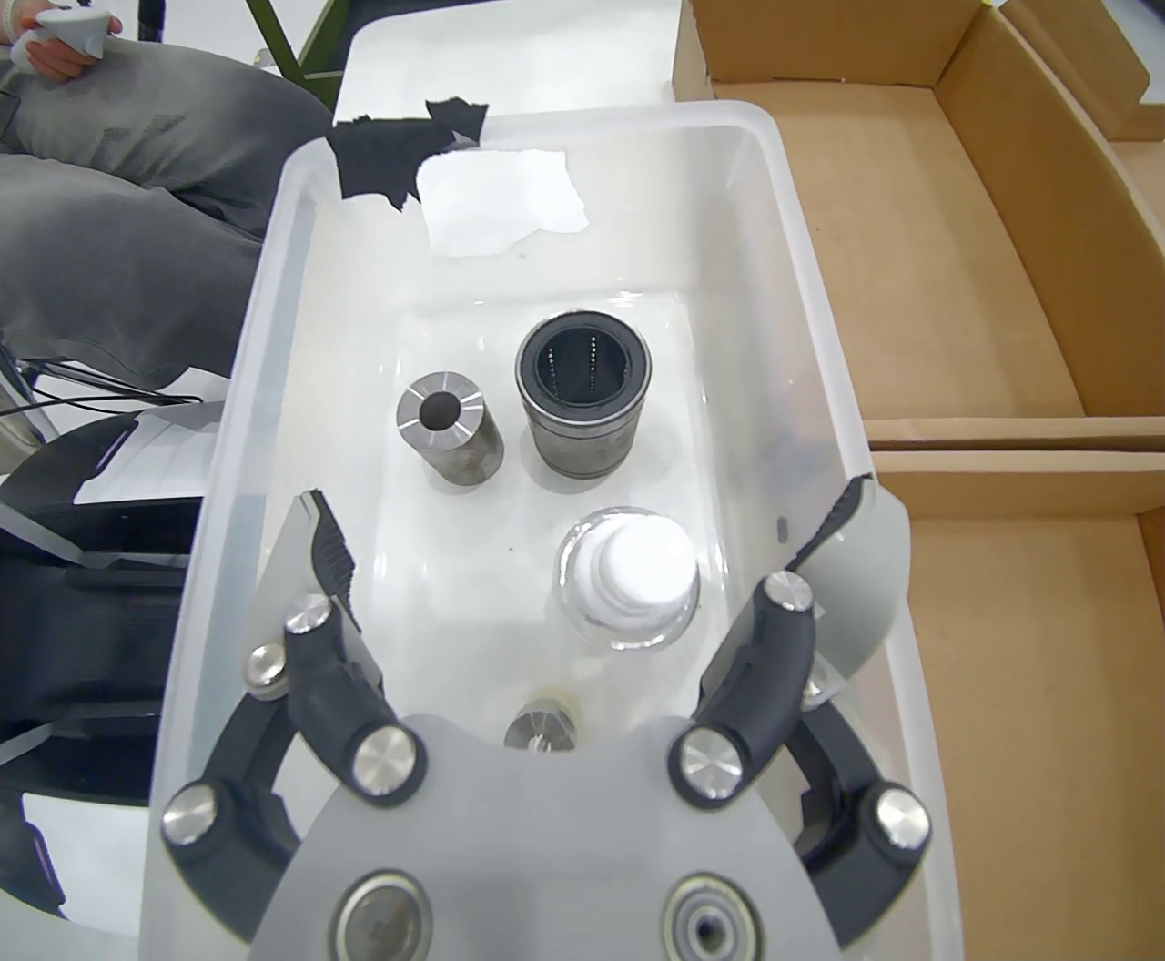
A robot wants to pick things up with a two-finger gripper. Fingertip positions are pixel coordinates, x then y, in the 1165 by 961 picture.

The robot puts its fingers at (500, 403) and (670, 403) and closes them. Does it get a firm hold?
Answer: Yes

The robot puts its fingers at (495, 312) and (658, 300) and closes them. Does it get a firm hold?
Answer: No

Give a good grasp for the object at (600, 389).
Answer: [[501, 404], [668, 394]]

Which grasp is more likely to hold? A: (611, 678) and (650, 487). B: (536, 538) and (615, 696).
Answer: A

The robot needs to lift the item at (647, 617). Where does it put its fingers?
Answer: [[583, 511], [673, 660]]

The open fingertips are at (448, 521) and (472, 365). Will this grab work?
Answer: Yes

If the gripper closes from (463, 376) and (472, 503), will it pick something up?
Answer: Yes

